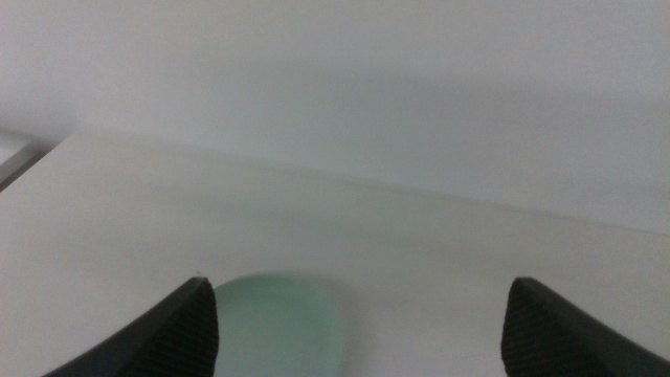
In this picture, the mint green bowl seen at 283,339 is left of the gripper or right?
The answer is left.
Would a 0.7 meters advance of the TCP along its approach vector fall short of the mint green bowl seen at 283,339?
no
